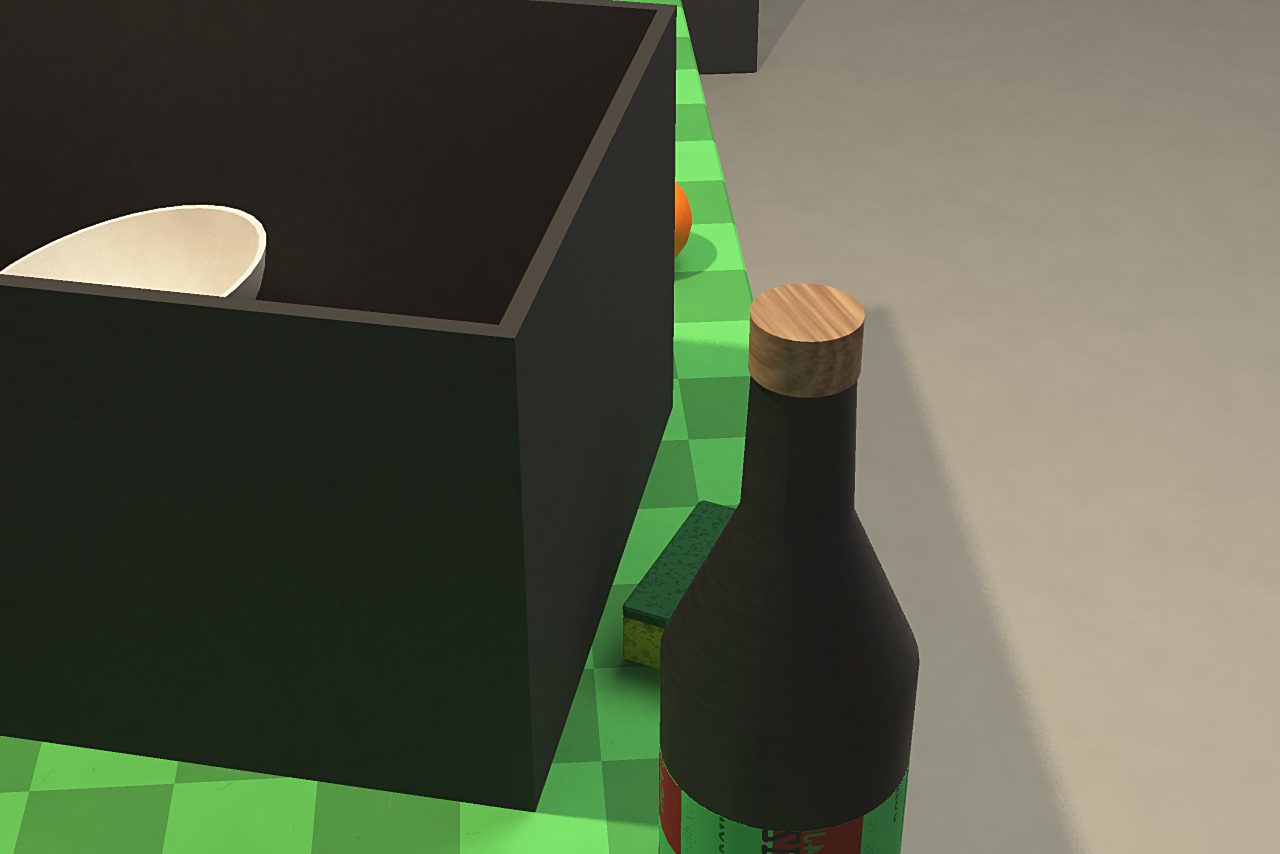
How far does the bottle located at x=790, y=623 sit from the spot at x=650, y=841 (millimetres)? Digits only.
255

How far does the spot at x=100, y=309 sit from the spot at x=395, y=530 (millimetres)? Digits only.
130

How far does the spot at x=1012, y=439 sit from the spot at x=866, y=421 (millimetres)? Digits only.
165

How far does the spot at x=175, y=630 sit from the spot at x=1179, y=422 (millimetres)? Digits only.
1690

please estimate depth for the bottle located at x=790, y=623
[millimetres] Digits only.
543

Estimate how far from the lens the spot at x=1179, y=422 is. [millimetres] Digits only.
2256

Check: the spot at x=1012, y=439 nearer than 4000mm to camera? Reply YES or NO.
YES

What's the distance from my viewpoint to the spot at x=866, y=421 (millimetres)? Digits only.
2259

